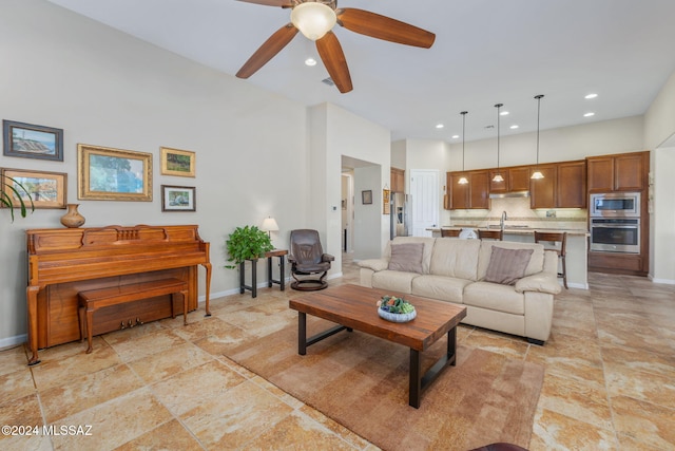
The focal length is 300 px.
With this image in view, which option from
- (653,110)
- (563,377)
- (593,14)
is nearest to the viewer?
(563,377)

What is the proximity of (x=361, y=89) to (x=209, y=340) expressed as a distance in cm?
403

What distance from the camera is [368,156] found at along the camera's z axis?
20.3 ft

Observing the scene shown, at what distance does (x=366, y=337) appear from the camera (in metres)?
2.93

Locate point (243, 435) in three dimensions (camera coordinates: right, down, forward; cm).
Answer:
(-53, 117, 165)

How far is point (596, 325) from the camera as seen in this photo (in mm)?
3217

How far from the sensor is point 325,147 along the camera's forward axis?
5.21 metres

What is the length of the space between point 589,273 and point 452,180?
11.7 feet

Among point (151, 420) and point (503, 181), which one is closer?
point (151, 420)

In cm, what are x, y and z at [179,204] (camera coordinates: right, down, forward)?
(-202, -27, 380)

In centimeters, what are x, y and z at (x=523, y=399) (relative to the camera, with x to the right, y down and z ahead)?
(123, 115, 196)

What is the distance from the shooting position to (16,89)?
270 cm

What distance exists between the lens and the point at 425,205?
25.5ft

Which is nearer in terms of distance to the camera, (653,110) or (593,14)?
(593,14)

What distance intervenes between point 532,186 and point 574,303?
12.1ft

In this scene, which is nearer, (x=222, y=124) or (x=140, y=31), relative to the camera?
(x=140, y=31)

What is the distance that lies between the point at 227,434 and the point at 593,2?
4.55 meters

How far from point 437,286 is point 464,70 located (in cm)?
296

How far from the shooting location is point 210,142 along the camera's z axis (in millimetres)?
4098

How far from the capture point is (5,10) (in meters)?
2.63

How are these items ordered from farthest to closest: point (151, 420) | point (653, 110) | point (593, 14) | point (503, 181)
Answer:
point (503, 181)
point (653, 110)
point (593, 14)
point (151, 420)

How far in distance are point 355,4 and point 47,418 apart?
3.92 metres

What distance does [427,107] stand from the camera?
543 cm
